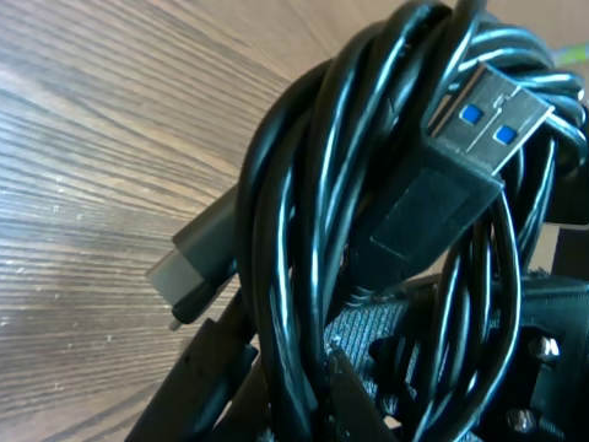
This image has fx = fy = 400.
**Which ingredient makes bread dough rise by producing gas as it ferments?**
Yeast

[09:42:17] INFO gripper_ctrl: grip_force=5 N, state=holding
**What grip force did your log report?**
5 N

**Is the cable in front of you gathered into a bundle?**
Yes, the cable is looped up into a bundle.

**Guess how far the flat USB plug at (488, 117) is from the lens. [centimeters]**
Approximately 8.3 centimeters.

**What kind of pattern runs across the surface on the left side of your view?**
Streaky wood grain

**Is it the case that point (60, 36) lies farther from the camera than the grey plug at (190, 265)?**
Yes.

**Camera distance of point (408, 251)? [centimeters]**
Approximately 9.0 centimeters.

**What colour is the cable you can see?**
Black

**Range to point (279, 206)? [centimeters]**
Approximately 7.7 centimeters.

